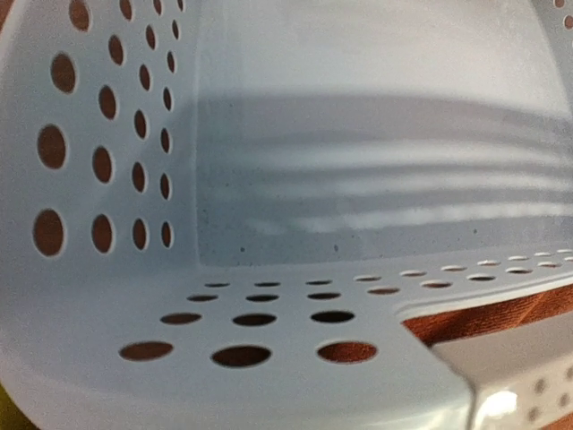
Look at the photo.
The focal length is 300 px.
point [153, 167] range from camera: 3 inches
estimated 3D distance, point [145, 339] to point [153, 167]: 2 inches
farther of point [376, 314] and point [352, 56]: Point [352, 56]
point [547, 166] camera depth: 4 inches
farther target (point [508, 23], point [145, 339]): Point [508, 23]
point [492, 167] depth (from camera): 4 inches
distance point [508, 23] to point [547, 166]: 3 inches
